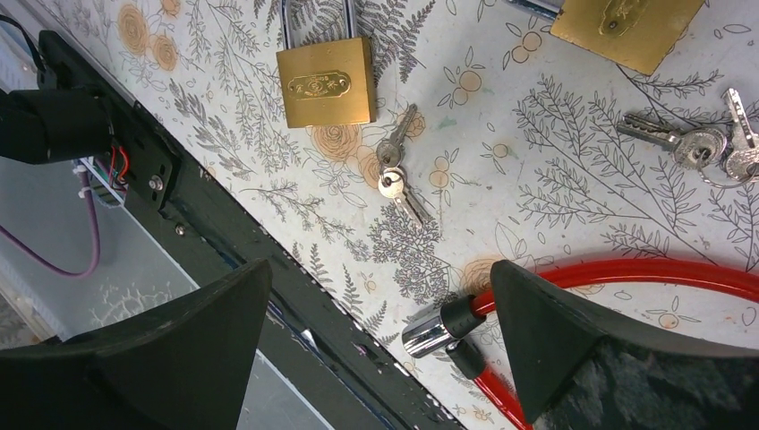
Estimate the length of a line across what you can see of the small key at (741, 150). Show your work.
Physical span ≈ 3.6 cm
Endpoints: (740, 99), (742, 179)
Apparent span = sqrt((742 - 740)^2 + (179 - 99)^2) = 80 px
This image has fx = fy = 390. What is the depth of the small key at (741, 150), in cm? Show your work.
Depth = focal length * physical span / apparent span = 390 * 3.6 / 80 = 17.6 cm
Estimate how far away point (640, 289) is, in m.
0.213
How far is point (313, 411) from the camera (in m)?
0.377
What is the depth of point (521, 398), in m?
0.119
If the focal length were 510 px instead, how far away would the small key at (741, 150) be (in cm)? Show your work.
Depth = focal length * physical span / apparent span = 510 * 3.6 / 80 = 22.9 cm
